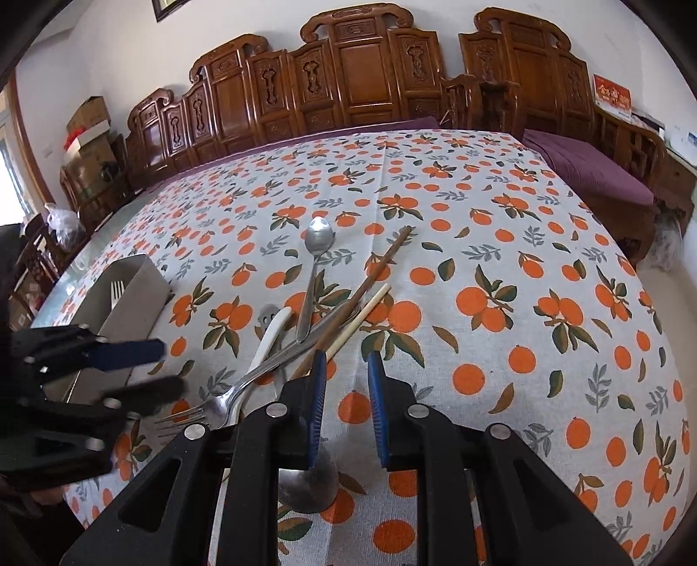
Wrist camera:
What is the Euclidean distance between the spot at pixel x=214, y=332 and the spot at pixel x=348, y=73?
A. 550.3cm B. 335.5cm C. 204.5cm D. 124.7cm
D.
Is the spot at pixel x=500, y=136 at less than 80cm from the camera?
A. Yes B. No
A.
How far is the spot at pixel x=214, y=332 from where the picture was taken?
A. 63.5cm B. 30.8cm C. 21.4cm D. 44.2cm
C.
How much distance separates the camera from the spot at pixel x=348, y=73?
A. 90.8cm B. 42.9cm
A.
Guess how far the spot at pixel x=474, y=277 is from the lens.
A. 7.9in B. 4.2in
A.
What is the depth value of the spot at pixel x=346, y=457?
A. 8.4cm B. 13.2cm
B.
